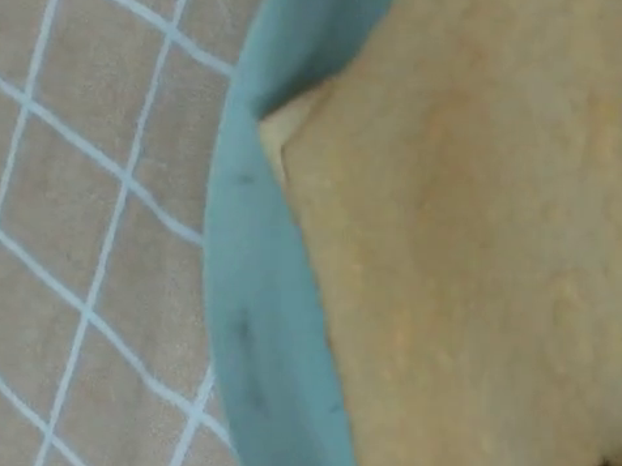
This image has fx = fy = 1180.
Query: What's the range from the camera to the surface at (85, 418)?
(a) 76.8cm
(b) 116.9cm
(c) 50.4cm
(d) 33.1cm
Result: d
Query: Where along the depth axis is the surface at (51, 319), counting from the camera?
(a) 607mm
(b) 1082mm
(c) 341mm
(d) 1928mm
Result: c
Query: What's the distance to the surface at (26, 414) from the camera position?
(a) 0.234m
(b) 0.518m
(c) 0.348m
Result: c
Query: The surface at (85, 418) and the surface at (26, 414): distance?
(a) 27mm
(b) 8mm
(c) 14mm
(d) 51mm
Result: a
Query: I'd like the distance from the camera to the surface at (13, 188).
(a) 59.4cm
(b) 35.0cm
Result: b
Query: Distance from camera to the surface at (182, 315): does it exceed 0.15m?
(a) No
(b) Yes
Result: b
